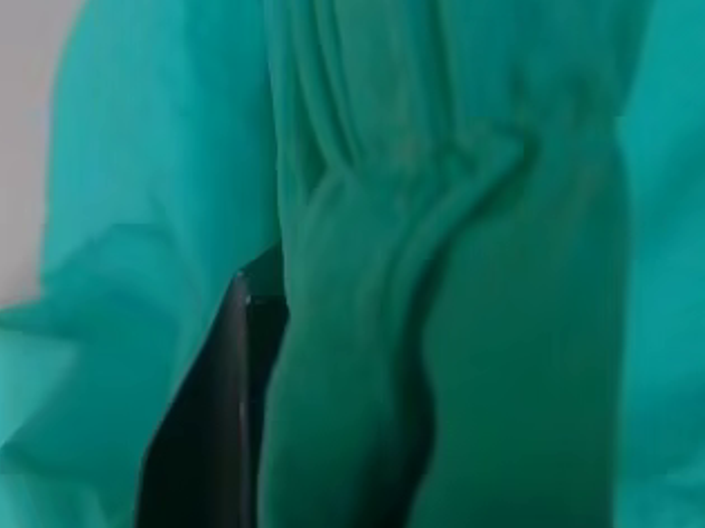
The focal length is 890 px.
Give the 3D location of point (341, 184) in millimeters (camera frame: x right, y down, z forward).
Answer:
(-1, -6, 65)

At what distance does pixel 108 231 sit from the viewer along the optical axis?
145 millimetres

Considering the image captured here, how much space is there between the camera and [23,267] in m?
0.18

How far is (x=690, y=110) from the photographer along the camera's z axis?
0.16 meters

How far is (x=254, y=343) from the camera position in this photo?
6.8 cm

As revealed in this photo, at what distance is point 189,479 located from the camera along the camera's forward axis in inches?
2.61

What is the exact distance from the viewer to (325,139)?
0.07 metres

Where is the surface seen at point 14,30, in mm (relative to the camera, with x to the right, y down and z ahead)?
(-79, -55, 196)

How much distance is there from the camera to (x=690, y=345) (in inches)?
6.11

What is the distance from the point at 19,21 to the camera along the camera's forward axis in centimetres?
19.6

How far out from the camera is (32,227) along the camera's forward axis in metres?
0.19
